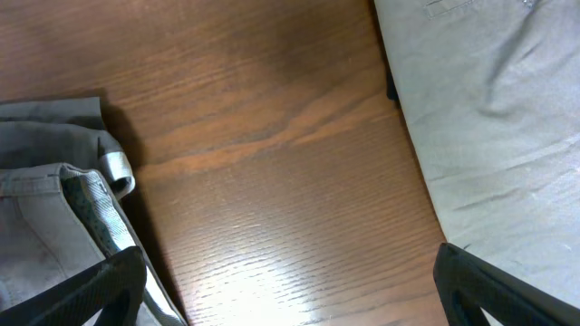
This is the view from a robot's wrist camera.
Relative to where the jaws point in the wrist view, the beige-khaki shorts located at (x=498, y=109) is 1.4 centimetres up.
The left/right displacement of the grey shorts located at (x=44, y=190) relative to the tool tip is 18.6 centimetres to the left.
Compared with the fingertips, the beige-khaki shorts located at (x=498, y=109) sits off to the side by 16.4 centimetres to the right.
Along the tool axis, the beige-khaki shorts located at (x=498, y=109) sits beyond the tool tip by 15.3 centimetres.
